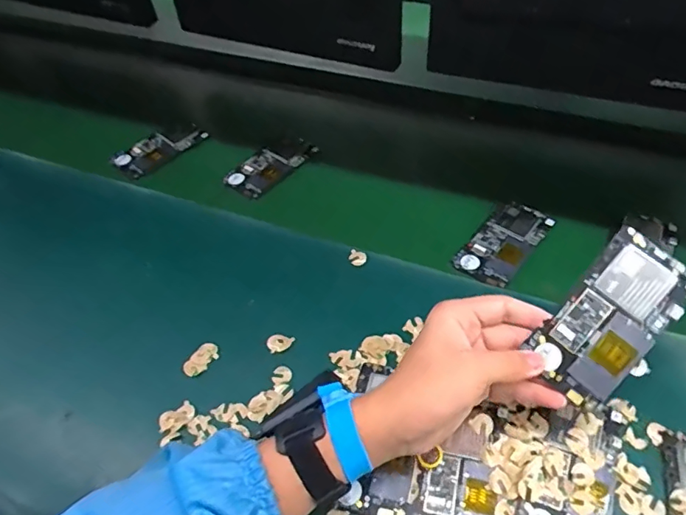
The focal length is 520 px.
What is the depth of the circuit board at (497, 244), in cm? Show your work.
Endpoints: (531, 207), (473, 278)
Physical span ≈ 10.3 cm
Span in pixels = √((531 − 473)² + (278 − 207)²) = 92 px
Distance from the camera = focal length × physical span ÷ span in pixels = 520 × 10.3 ÷ 92 = 58.2 cm
